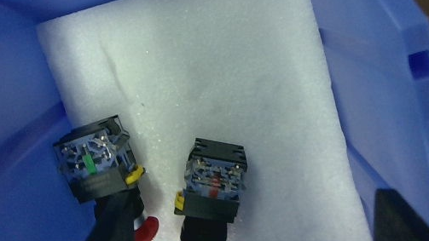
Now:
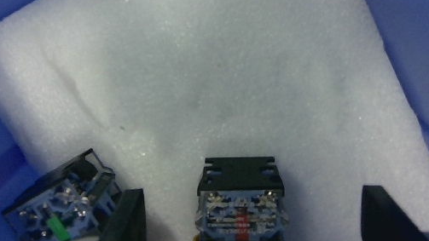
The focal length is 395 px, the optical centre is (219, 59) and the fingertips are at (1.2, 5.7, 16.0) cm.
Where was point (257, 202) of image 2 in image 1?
[228, 171]
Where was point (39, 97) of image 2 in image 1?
[89, 71]
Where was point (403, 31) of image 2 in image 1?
[343, 78]
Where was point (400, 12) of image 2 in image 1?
[342, 65]
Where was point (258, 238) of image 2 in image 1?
[224, 195]
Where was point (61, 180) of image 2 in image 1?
[100, 129]
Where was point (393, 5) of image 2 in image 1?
[340, 60]
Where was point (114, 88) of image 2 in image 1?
[143, 75]
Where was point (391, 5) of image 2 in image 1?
[339, 59]
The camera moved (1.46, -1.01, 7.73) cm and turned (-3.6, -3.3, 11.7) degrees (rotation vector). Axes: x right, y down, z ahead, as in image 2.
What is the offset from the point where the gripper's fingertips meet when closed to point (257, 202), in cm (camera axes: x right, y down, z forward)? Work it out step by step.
In image 1: (228, 171)
Lens distortion: small
Without the rotation = (228, 171) rotated by (3.6, 3.3, -11.7) degrees = (270, 139)
Parallax in y = 139 − 202 = -63 px
Pixels from centre = 139 − 59 = 80 px
Depth = (focal length × move down − pixels from centre × move ahead) ÷ parallax = (395 × (-1.01) − 80 × 7.73) ÷ (-63) = (-398.95 − 618.4) ÷ (-63) = -1017.35 ÷ (-63) = 16.1 cm
Right of the camera = (x − centre x) × depth ÷ focal length = (257 − 219) × 16.1 ÷ 395 = 1.5 cm
Down from the camera = (y − centre y) × depth ÷ focal length = (202 − 59) × 16.1 ÷ 395 = 5.8 cm
Offset = (right, down, depth) − fingertips = (1.5, 5.8, 16.1) − (1.2, 5.7, 16.0) = (0.3, 0.1, 0.1) cm
Between the fingers? yes
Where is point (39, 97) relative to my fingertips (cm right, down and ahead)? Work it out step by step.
In image 1: (89, 71)
Lens distortion: small
Without the rotation = (89, 71) rotated by (3.6, 3.3, -11.7) degrees = (116, 70)
Parallax in x = 116 − 39 = 77 px
Pixels from centre = 116 − 219 = -103 px
Depth = (focal length × move right − pixels from centre × move ahead) ÷ parallax = (395 × 1.46 − (-103) × 7.73) ÷ 77 = (576.7 − (-796.19)) ÷ 77 = 1372.89 ÷ 77 = 17.8 cm
Right of the camera = (x − centre x) × depth ÷ focal length = (39 − 219) × 17.8 ÷ 395 = -8.1 cm
Down from the camera = (y − centre y) × depth ÷ focal length = (97 − 59) × 17.8 ÷ 395 = 1.7 cm
Offset = (right, down, depth) − fingertips = (-8.1, 1.7, 17.8) − (1.2, 5.7, 16.0) = (-9.3, -4.0, 1.8) cm
Between the fingers? no
